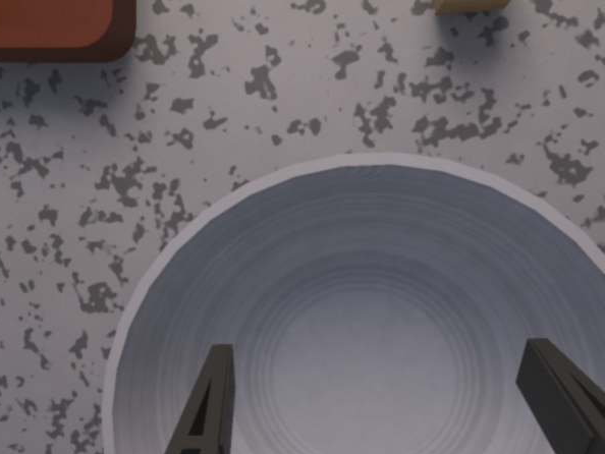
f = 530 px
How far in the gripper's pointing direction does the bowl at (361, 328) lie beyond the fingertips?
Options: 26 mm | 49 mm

49 mm

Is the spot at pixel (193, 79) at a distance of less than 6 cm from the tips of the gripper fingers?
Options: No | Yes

No

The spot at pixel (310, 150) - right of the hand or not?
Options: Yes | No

No

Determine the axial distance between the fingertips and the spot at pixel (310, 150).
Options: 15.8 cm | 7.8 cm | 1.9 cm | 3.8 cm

7.8 cm

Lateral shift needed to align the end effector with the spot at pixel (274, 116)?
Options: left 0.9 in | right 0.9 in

left 0.9 in

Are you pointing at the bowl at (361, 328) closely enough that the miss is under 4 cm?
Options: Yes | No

Yes

